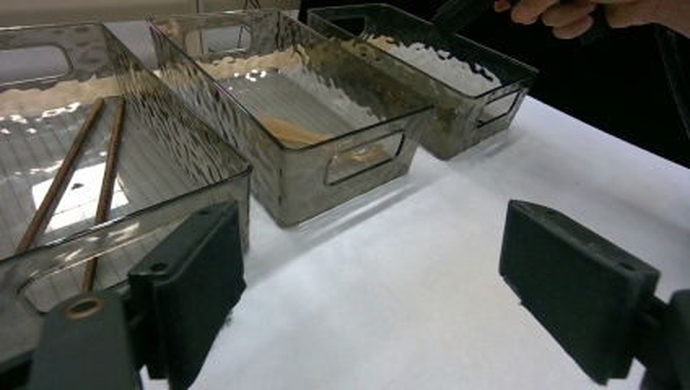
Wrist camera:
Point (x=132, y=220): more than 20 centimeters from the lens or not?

nope

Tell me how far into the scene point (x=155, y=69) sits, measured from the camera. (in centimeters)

42.2 centimeters

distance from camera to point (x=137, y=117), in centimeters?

34.3 centimeters

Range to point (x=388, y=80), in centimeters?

33.5 centimeters

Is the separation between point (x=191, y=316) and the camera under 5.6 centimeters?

nope

